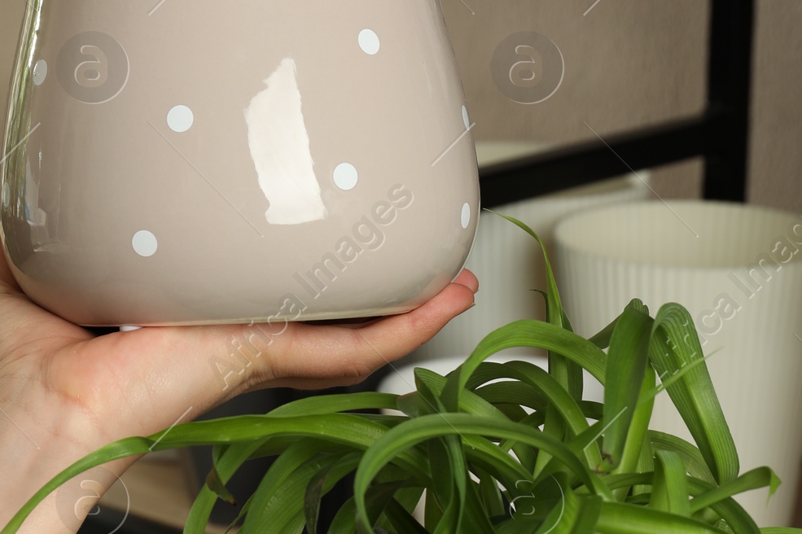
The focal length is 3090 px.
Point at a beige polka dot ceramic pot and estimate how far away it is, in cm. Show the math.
Location: (234, 117)
Edges: (7, 129), (464, 110)
Size in pixels = sqrt((464 - 7)^2 + (129 - 110)^2) = 457 px
Real size ≈ 16.0 cm
Distance = focal length * real size / size in pixels = 3090 * 16.0 / 457 = 108.2 cm
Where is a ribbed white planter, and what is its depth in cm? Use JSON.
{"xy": [725, 307], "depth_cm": 144.8}
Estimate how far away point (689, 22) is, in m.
1.848
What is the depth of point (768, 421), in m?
1.482
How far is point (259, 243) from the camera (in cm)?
107.8
